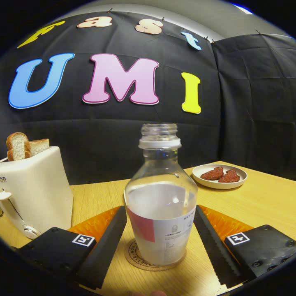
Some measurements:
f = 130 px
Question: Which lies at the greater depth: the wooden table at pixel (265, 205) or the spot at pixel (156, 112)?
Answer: The spot at pixel (156, 112)

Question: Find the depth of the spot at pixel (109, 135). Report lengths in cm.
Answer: Roughly 50.9 cm

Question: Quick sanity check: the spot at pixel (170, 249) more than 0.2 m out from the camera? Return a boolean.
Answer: False

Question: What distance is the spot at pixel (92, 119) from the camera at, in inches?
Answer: Roughly 18.3 in

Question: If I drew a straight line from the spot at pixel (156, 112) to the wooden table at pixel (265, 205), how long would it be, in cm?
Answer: Roughly 59.8 cm

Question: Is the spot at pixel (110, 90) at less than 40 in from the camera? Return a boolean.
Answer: True

